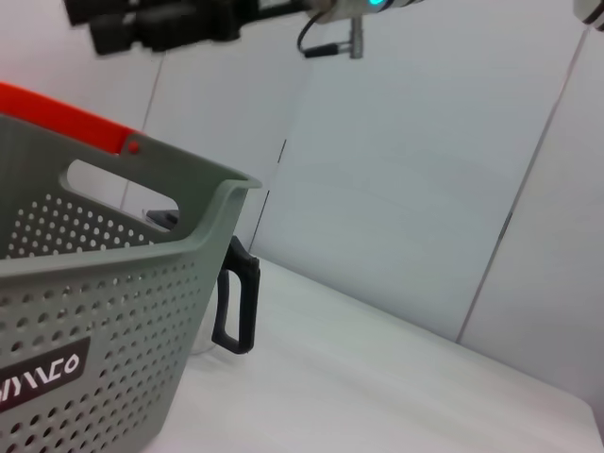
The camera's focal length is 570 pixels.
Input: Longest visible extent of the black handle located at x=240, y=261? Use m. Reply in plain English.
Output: Lengthwise, the black handle located at x=240, y=261 comes in at around 0.099 meters.
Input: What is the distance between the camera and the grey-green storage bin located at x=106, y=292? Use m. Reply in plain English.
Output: The grey-green storage bin located at x=106, y=292 appears at a camera distance of 0.263 meters.
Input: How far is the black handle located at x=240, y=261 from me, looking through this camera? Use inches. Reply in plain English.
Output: The range from the camera to the black handle located at x=240, y=261 is 20.2 inches.
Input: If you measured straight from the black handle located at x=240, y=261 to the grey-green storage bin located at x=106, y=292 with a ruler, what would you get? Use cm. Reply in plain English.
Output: The direct distance between the black handle located at x=240, y=261 and the grey-green storage bin located at x=106, y=292 works out to 25.3 centimeters.
